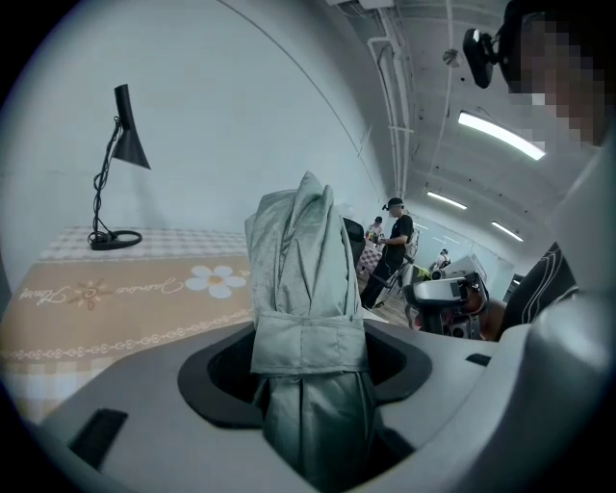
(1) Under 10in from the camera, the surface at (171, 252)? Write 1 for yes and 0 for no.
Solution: 0
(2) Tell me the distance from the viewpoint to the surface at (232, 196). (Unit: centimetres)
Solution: ~87.7cm
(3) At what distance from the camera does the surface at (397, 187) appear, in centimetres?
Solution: ~366.1cm
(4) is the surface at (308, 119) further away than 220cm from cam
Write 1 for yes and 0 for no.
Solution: 0
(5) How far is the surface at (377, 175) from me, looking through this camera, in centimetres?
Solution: ~284.2cm
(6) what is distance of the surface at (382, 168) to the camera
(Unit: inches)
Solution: ~113.6in
